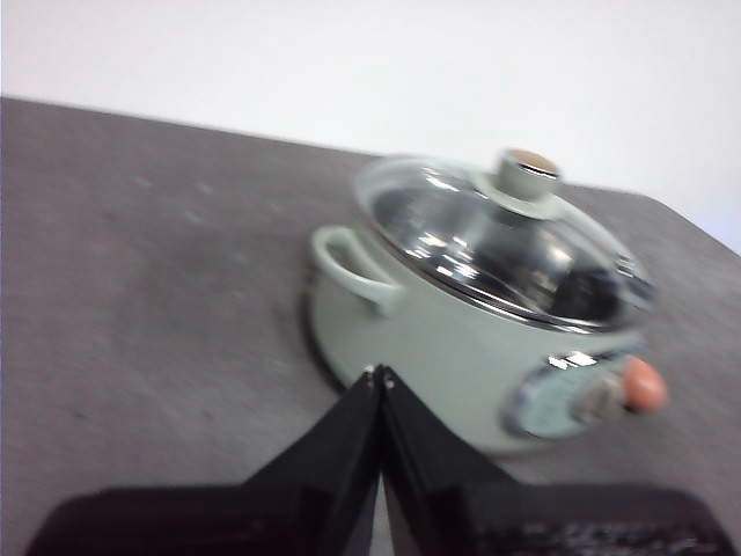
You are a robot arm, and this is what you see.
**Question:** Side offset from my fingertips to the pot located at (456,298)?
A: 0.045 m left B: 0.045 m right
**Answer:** B

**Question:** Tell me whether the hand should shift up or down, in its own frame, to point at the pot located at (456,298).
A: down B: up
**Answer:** A

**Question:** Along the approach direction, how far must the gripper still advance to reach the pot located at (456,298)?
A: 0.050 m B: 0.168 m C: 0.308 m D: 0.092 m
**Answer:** B

